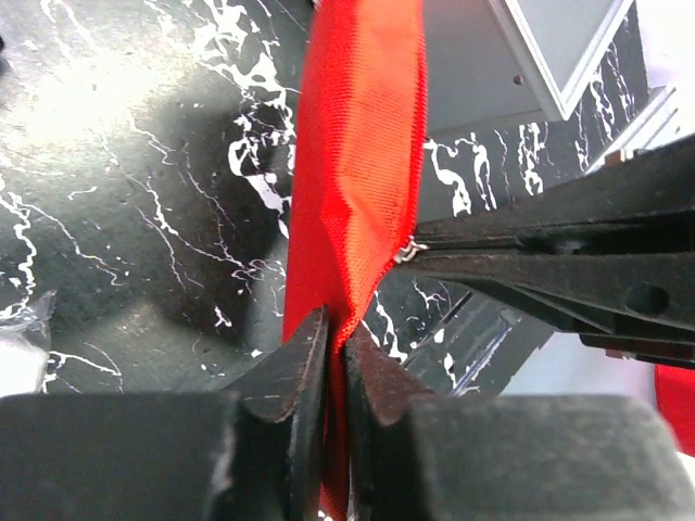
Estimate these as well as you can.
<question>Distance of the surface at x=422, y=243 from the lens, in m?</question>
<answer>about 0.144 metres</answer>
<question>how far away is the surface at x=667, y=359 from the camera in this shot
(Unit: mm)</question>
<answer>about 143 millimetres</answer>
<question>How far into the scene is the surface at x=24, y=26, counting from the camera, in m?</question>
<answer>about 0.191 metres</answer>
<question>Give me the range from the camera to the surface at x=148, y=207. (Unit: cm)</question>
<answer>about 22.9 centimetres</answer>
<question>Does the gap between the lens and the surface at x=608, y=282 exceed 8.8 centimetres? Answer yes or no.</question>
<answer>yes</answer>
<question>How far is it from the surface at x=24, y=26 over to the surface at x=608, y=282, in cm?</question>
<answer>about 25.4 centimetres</answer>
